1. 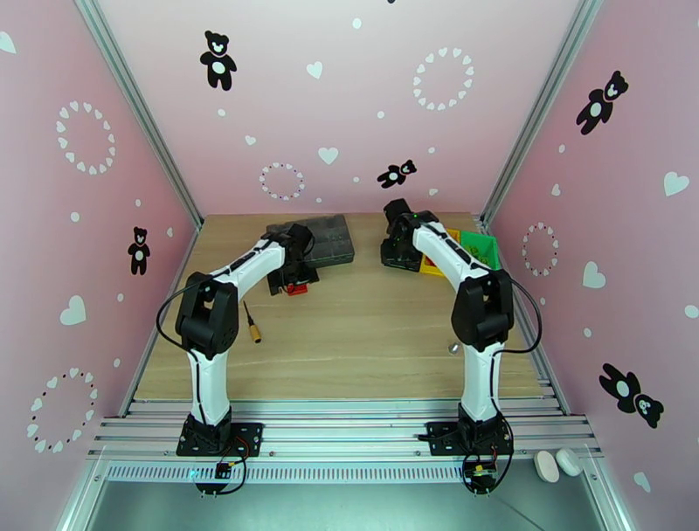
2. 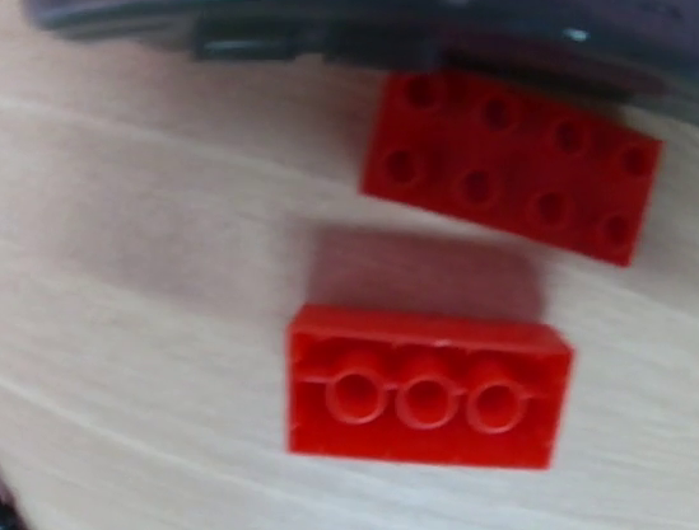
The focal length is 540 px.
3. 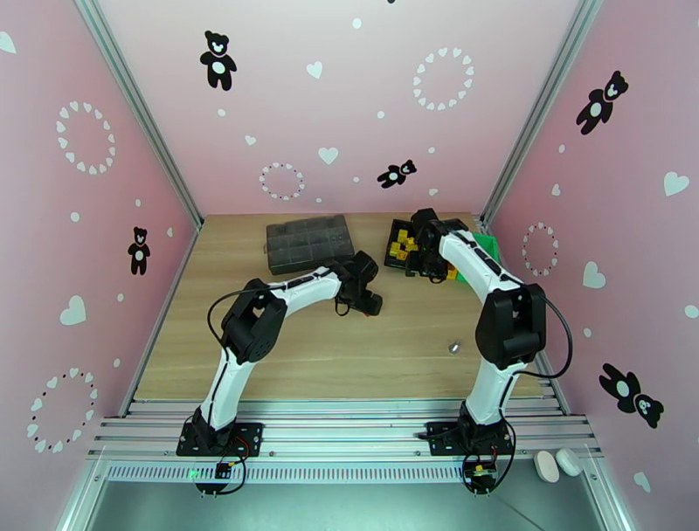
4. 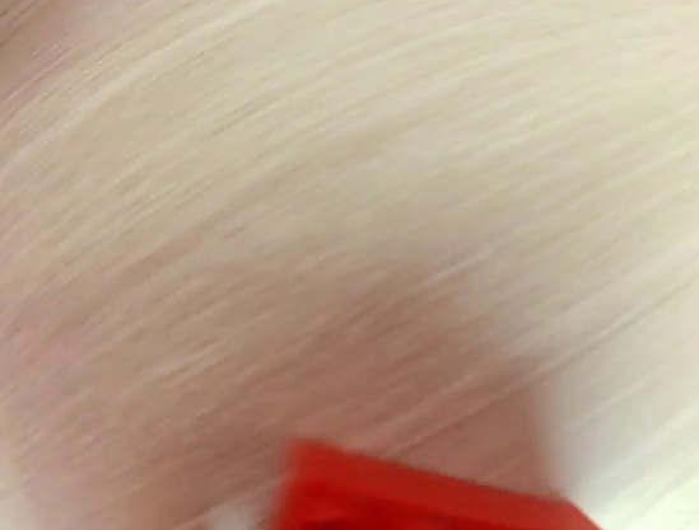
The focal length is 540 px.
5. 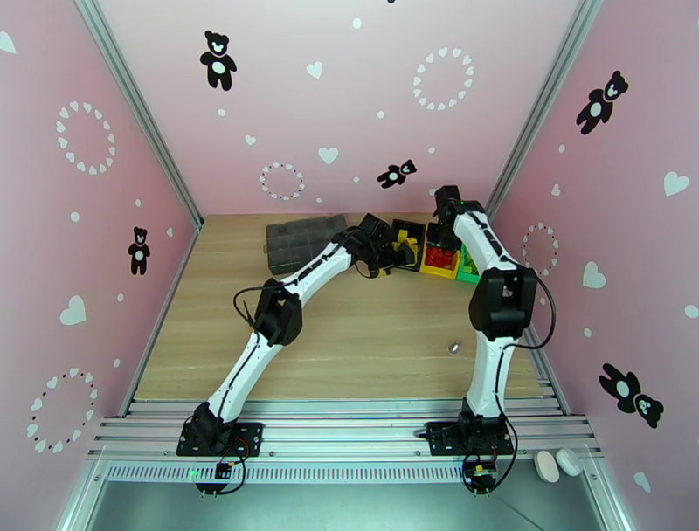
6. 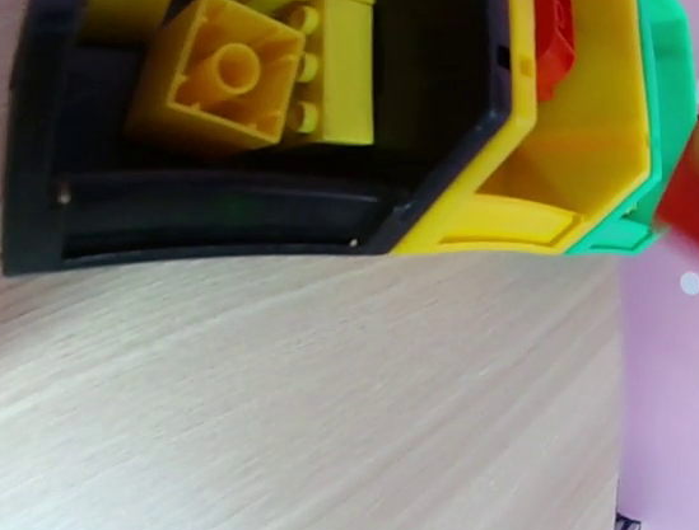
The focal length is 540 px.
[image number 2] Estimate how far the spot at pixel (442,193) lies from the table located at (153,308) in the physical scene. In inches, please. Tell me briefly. Just about 3.3 in.
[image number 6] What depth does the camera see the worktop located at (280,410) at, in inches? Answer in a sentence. It's 7.4 in away.
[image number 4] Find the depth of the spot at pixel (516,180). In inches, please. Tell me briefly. Roughly 3.9 in from the viewpoint.
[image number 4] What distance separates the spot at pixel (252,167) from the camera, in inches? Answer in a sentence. I'd say 3.8 in.
